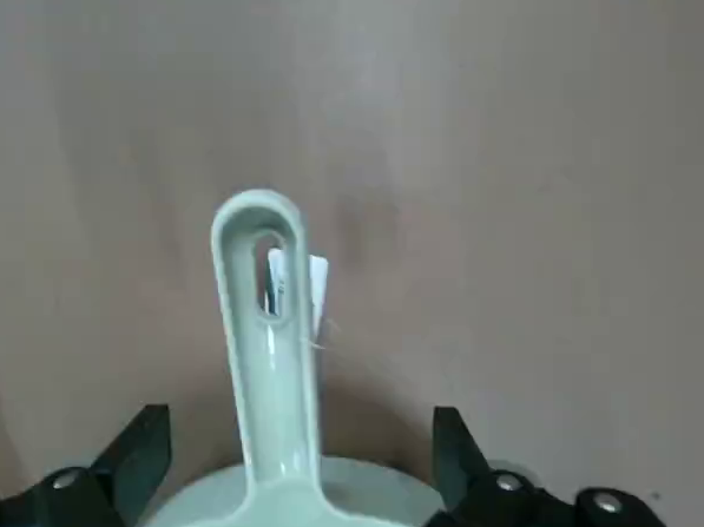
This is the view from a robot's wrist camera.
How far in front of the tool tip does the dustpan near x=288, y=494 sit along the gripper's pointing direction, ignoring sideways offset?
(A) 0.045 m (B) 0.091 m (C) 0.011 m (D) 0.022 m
(D) 0.022 m
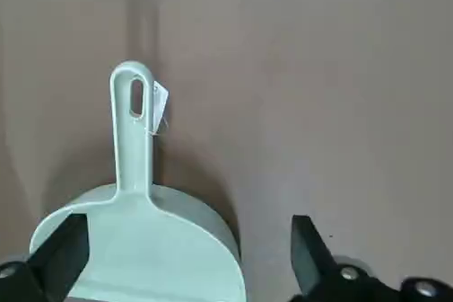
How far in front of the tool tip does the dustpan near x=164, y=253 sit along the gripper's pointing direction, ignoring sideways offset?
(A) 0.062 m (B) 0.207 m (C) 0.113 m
(B) 0.207 m
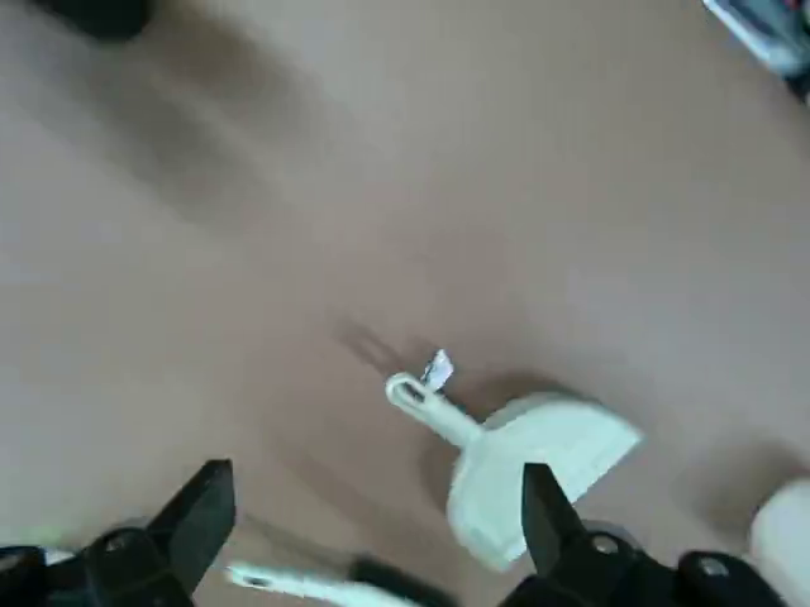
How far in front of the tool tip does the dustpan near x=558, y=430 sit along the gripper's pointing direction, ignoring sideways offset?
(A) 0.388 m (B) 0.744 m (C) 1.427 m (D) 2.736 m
(A) 0.388 m
